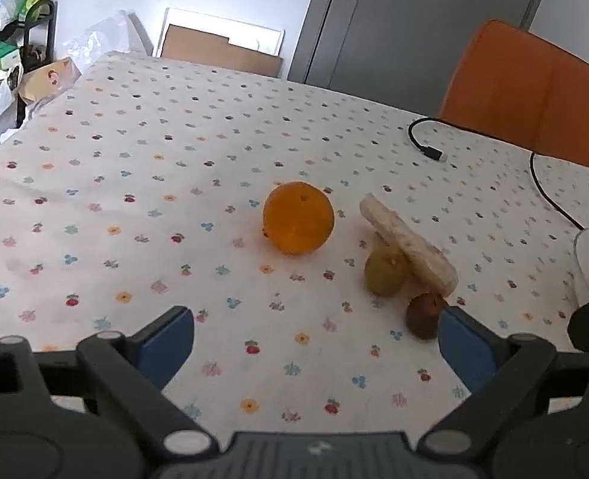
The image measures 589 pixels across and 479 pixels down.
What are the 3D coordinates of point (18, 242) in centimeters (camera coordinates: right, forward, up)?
(-15.0, 21.0, -0.4)

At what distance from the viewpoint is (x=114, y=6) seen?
1459 mm

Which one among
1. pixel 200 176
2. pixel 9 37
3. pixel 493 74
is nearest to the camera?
pixel 200 176

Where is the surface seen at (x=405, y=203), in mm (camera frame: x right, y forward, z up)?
(89, 350, 29)

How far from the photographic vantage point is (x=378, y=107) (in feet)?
1.690

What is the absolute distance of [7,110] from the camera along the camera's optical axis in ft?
4.231

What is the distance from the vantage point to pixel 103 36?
1325 millimetres

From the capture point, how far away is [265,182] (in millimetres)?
322

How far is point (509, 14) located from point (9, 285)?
189.2 cm

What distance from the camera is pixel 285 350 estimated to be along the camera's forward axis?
21.1 centimetres

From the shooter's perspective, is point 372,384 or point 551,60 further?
point 551,60

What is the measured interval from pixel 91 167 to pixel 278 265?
14.5 centimetres

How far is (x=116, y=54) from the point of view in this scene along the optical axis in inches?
17.74

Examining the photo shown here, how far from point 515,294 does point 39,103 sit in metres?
1.650

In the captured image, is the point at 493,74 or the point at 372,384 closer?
the point at 372,384

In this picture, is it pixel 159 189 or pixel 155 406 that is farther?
pixel 159 189

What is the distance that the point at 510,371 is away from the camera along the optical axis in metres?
0.080

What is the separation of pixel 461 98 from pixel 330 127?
34.8 cm

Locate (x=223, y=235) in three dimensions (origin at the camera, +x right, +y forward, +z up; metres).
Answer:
(-0.042, 0.264, 0.002)

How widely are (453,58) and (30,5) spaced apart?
1674 millimetres

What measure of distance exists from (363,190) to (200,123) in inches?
5.87

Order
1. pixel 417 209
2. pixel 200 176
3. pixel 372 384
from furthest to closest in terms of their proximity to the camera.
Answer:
pixel 417 209, pixel 200 176, pixel 372 384

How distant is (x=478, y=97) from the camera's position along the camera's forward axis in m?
0.670
